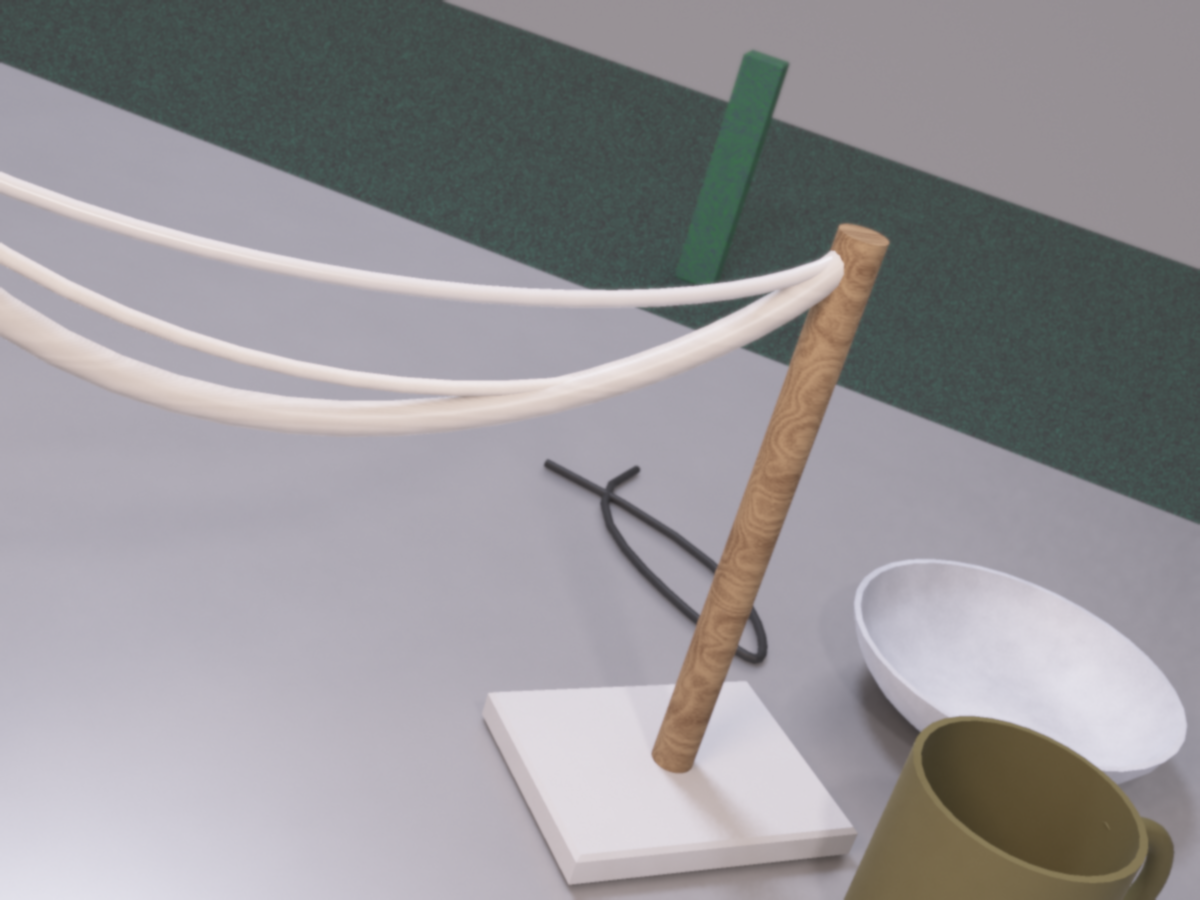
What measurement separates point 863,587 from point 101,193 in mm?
603

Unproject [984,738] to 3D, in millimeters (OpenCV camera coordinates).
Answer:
(148, 111, 588)

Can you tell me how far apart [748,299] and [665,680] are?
288.6cm

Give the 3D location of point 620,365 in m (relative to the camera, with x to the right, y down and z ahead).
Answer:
(0.007, -0.029, 0.519)

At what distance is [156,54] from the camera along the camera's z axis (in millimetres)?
3986

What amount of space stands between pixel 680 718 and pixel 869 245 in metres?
0.209

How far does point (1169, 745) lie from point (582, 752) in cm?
28.4

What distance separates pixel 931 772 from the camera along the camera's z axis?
58.8 centimetres

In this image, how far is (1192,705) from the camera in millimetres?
824

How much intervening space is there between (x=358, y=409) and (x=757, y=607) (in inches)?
14.10

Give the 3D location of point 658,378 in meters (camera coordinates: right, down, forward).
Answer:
(0.020, -0.024, 0.522)

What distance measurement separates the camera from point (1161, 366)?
3943mm

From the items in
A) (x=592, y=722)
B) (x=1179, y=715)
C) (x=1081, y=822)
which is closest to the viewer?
(x=1081, y=822)

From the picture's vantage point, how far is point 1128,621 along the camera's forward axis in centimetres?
89.2

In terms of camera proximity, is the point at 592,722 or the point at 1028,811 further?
the point at 592,722

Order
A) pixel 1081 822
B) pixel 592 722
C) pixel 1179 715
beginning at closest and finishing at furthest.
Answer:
1. pixel 1081 822
2. pixel 592 722
3. pixel 1179 715

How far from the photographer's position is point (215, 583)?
68.4 cm

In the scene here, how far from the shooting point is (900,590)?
0.789 metres

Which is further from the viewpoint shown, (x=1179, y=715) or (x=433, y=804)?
(x=1179, y=715)

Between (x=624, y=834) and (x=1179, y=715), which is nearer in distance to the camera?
(x=624, y=834)

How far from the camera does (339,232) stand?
1.099 metres

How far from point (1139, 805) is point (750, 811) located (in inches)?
8.80

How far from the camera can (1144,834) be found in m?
0.546
